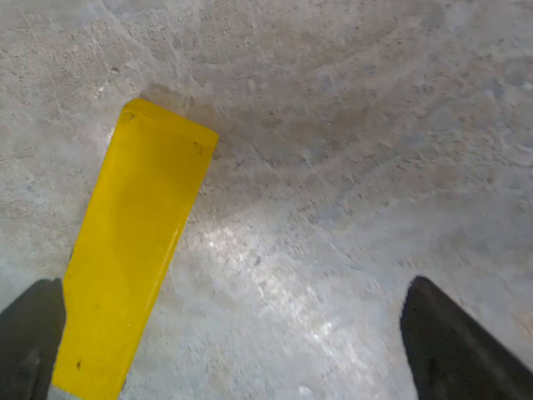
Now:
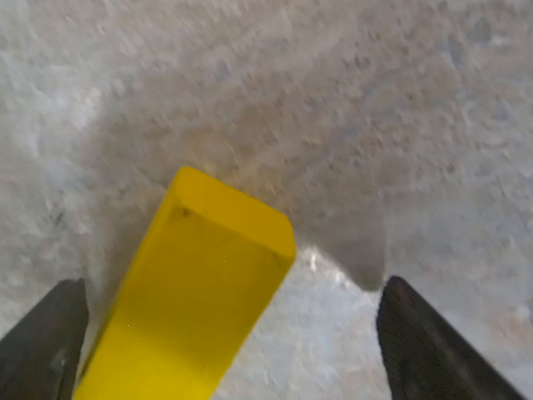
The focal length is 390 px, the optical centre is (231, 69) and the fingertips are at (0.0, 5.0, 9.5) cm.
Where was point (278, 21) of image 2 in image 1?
[370, 53]
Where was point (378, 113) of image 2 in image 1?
[437, 128]
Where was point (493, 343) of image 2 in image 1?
[520, 339]
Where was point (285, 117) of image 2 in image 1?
[367, 123]
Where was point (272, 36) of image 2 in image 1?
[365, 63]
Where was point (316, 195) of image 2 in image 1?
[384, 187]
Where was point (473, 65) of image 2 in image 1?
[509, 102]
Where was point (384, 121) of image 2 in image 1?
[441, 136]
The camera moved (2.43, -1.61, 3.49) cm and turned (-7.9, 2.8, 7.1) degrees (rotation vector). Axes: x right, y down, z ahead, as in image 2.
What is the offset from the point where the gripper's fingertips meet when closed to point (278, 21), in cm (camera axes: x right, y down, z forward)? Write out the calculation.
In image 1: (370, 53)
Lens distortion: small
Without the rotation = (370, 53) rotated by (7.9, -2.8, -7.1) degrees = (345, -17)
Shift in x = 345 - 278 = 67 px
Pixels from centre = 345 - 231 = 114 px
Depth = (focal length * move right - pixels from centre * move ahead) / shift = (390 * 2.43 - 114 * 3.49) / 67 = (947.7 - 397.86) / 67 = 549.84 / 67 = 8.2 cm
Right of the camera = (x - centre x) * depth / focal length = (278 - 231) * 8.2 / 390 = 1.0 cm
Down from the camera = (y - centre y) * depth / focal length = (21 - 69) * 8.2 / 390 = -1.0 cm
Offset = (right, down, depth) - fingertips = (1.0, -1.0, 8.2) - (0.0, 5.0, 9.5) = (1.0, -6.0, -1.3) cm
Between the fingers? no
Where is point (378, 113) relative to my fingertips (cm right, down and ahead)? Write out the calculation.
In image 1: (437, 128)
Lens distortion: small
Without the rotation = (437, 128) rotated by (7.9, -2.8, -7.1) degrees = (414, 49)
Shift in y = 49 - 113 = -64 px
Pixels from centre = 49 - 69 = -20 px
Depth = (focal length * move down - pixels from centre * move ahead) / shift = (390 * (-1.61) - (-20) * 3.49) / (-64) = (-627.9 - (-69.8)) / (-64) = -558.1 / (-64) = 8.7 cm
Right of the camera = (x - centre x) * depth / focal length = (378 - 231) * 8.7 / 390 = 3.3 cm
Down from the camera = (y - centre y) * depth / focal length = (113 - 69) * 8.7 / 390 = 1.0 cm
Offset = (right, down, depth) - fingertips = (3.3, 1.0, 8.7) - (0.0, 5.0, 9.5) = (3.3, -4.0, -0.8) cm
Between the fingers? no
